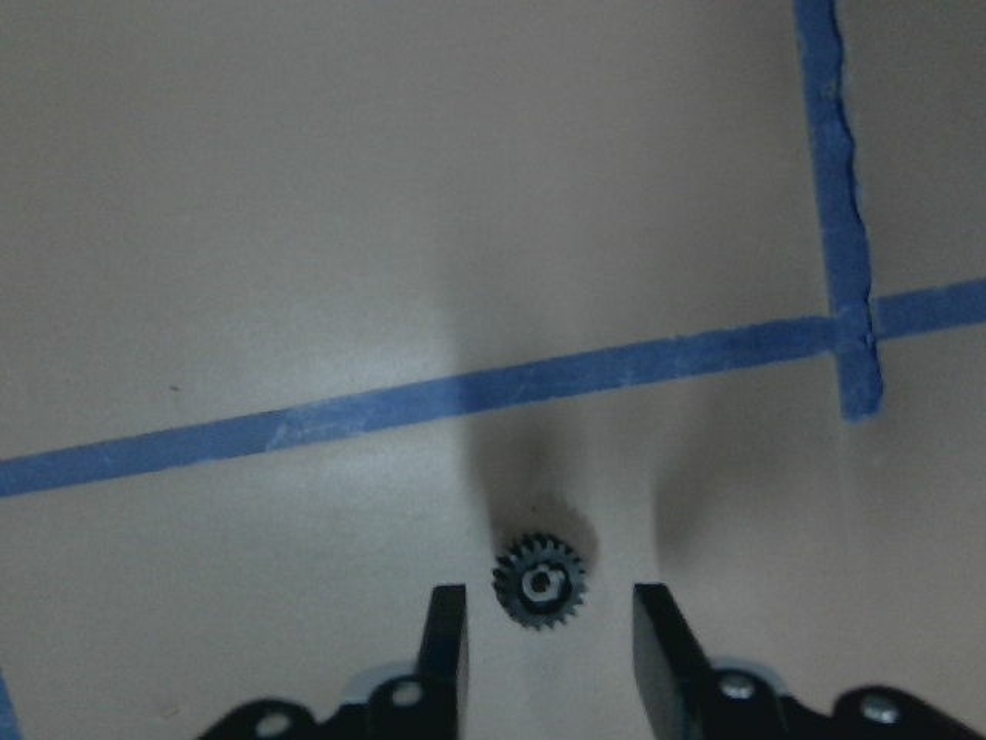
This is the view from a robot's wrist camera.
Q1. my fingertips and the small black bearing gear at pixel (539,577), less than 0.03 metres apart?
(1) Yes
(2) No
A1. (1)

